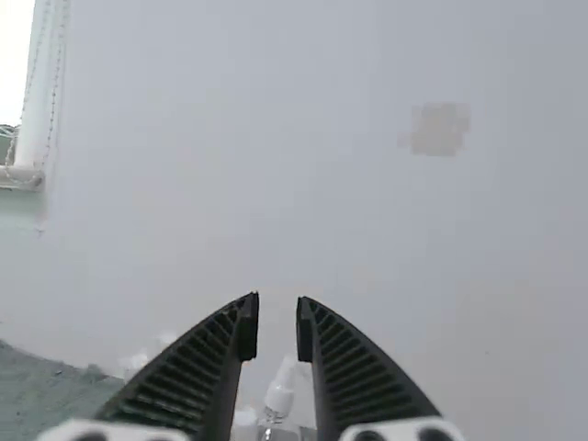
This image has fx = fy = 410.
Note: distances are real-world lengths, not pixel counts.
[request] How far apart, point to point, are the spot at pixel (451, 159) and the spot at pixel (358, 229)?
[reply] about 13.0 centimeters
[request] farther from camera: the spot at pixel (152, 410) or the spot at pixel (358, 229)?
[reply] the spot at pixel (358, 229)
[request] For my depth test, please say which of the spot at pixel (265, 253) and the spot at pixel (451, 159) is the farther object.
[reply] the spot at pixel (265, 253)
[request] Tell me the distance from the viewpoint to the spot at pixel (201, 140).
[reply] about 55.4 centimeters
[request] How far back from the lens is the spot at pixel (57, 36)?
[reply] about 61.3 centimeters
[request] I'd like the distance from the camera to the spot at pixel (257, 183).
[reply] about 53.3 centimeters
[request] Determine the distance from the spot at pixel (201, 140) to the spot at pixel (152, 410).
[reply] about 50.4 centimeters
